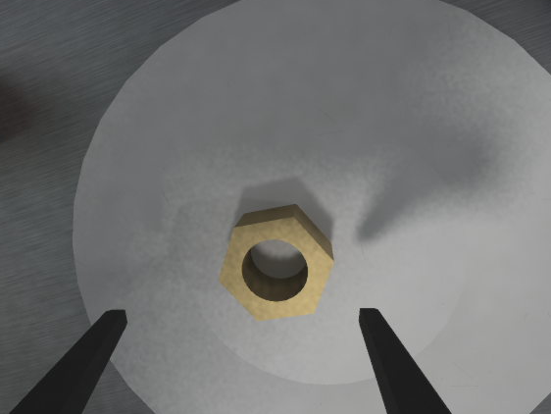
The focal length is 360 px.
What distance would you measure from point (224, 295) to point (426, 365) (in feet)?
0.307

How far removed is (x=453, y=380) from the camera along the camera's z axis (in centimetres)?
15.3

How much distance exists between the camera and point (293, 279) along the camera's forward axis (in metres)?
0.152

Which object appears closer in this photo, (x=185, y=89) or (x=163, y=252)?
(x=185, y=89)

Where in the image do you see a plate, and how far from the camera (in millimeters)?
(386, 178), 141 millimeters

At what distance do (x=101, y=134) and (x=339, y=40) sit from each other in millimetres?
95

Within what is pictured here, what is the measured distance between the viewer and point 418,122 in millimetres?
132

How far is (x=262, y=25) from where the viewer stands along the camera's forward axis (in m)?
0.124

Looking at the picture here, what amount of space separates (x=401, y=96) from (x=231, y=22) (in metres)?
0.065

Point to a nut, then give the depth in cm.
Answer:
(268, 288), 14.5 cm

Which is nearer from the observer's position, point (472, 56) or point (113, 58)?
point (472, 56)

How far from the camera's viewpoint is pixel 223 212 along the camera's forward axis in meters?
0.152

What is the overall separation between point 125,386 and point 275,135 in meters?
0.148

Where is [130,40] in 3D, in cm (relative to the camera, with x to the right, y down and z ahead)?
(-5.8, -6.6, 14.3)

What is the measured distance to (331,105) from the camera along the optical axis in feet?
0.442

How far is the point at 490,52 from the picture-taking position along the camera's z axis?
4.67 inches

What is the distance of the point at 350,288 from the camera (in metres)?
0.154

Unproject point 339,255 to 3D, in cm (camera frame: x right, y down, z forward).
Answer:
(2.7, 2.0, 15.1)
